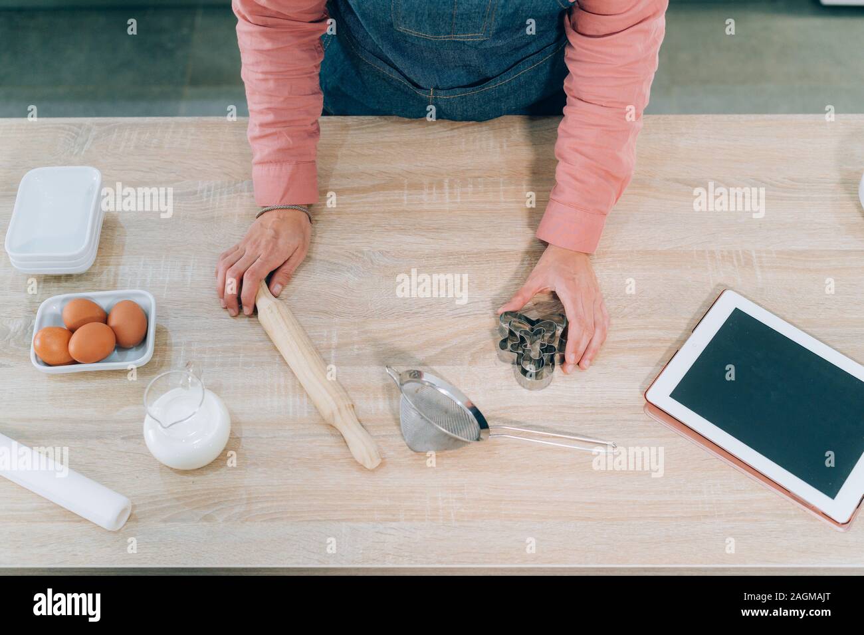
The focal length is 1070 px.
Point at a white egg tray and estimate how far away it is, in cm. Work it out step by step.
Location: (106, 303)
Edge pixels: (33, 334), (155, 328)
Apparent size = √((155 − 33)² + (334 − 328)²) = 122 px
True size ≈ 15.6 cm
Depth = focal length × true size ÷ apparent size = 1070 × 15.6 ÷ 122 = 136.8 cm
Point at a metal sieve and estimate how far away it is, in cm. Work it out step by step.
Location: (457, 418)
Edge pixels: (400, 403), (613, 451)
Apparent size = √((613 − 400)² + (451 − 403)²) = 218 px
True size ≈ 26.1 cm
Depth = focal length × true size ÷ apparent size = 1070 × 26.1 ÷ 218 = 128.1 cm
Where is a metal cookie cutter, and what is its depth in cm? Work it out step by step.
Location: (532, 346)
Edge pixels: (526, 315), (539, 389)
Apparent size = √((539 − 526)² + (389 − 315)²) = 75 px
True size ≈ 9.3 cm
Depth = focal length × true size ÷ apparent size = 1070 × 9.3 ÷ 75 = 132.7 cm
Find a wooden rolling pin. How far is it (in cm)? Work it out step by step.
Location: (316, 375)
Edge pixels: (258, 287), (376, 467)
Apparent size = √((376 − 258)² + (467 − 287)²) = 215 px
True size ≈ 26.7 cm
Depth = focal length × true size ÷ apparent size = 1070 × 26.7 ÷ 215 = 132.9 cm
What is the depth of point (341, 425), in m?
1.295
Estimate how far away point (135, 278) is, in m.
1.414
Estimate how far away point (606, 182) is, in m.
1.402
